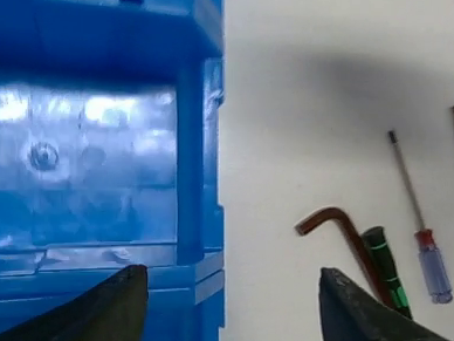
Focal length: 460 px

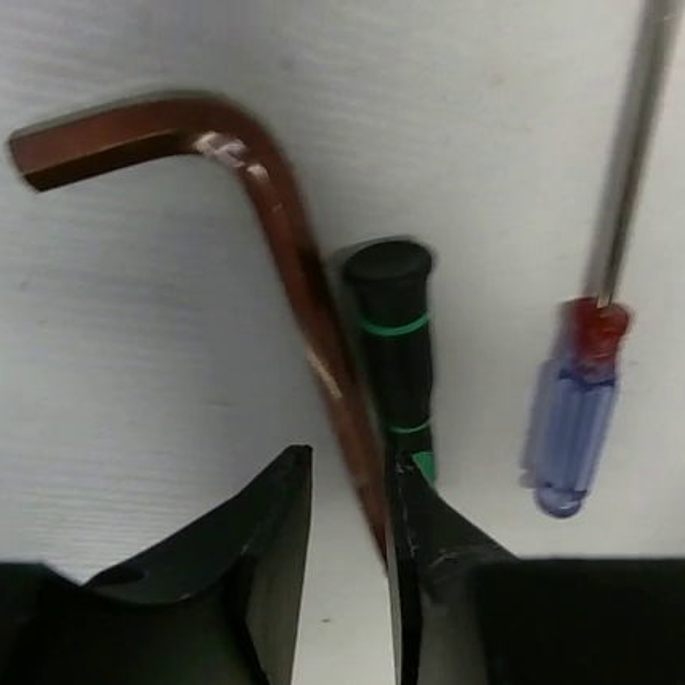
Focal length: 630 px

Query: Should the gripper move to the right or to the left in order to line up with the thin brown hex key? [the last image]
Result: left
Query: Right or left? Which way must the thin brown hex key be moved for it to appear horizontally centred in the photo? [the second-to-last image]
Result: left
